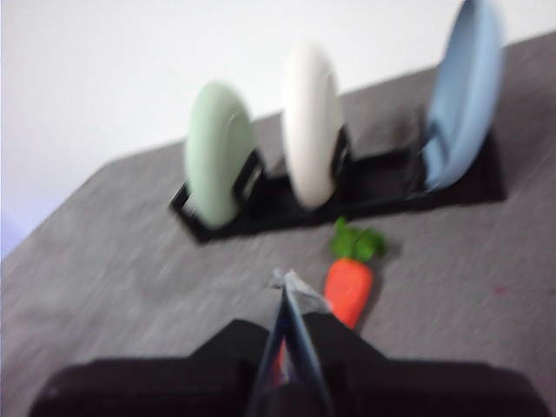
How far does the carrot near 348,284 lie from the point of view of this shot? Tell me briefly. Roughly 360 millimeters.
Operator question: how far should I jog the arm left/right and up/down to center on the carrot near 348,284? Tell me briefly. Adjust 59 millimeters right and 124 millimeters down.
